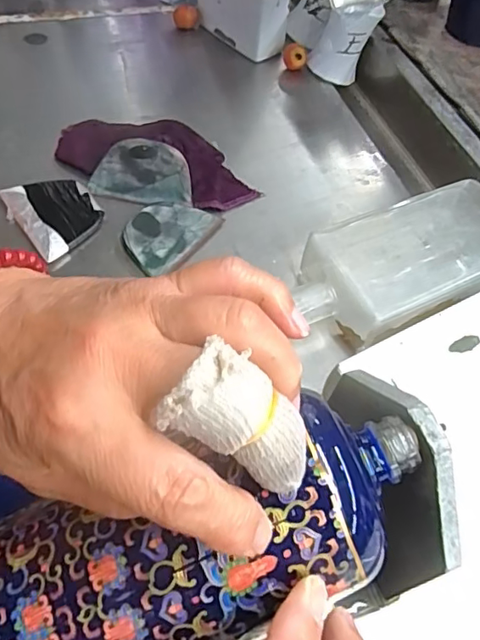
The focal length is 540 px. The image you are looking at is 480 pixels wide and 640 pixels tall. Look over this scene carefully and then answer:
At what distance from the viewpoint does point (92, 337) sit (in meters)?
0.173

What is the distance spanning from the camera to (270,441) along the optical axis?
0.555 ft

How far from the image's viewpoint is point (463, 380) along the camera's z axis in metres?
0.340

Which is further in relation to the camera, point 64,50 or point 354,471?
point 64,50

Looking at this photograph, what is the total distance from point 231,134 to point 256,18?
141 mm

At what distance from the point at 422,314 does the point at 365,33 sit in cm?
35.5

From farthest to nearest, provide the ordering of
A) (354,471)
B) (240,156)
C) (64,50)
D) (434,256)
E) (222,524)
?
(64,50), (240,156), (434,256), (354,471), (222,524)

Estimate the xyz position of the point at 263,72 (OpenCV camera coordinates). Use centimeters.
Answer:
(2.7, -28.2, 59.2)

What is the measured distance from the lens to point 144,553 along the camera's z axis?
20.0 centimetres

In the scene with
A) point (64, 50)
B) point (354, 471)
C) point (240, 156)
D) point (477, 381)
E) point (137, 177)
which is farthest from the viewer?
point (64, 50)

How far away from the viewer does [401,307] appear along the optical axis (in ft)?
1.216

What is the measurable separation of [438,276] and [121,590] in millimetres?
291

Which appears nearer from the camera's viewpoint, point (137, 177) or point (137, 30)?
point (137, 177)

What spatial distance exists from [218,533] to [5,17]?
646 mm

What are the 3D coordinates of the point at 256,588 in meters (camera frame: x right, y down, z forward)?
(0.006, 0.092, 0.199)

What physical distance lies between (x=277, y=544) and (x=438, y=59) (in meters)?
0.567

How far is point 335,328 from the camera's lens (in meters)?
0.411

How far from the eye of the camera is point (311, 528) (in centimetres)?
19.9

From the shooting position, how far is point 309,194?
0.485m

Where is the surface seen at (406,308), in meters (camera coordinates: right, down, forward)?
(0.116, -0.008, 0.370)

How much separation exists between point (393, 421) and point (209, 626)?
10.6cm

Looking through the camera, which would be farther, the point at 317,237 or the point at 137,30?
the point at 137,30

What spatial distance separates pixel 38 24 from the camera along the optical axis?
601 mm
